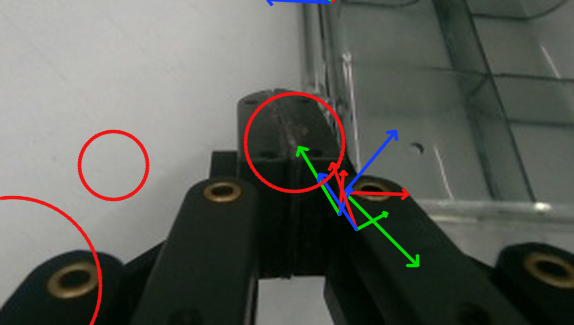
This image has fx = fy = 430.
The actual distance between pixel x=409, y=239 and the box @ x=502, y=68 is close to 16.8 centimeters.
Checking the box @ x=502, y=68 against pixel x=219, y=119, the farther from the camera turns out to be the box @ x=502, y=68.
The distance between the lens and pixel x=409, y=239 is 6.6 centimeters.
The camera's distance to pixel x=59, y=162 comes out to 13.2 centimeters.
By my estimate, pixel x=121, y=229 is 12.6 centimeters from the camera.
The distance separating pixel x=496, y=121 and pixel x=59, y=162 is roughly 16.7 centimeters.
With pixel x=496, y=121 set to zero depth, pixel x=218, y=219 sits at -11.3 centimeters.
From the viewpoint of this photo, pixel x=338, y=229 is 7.8 centimeters away.
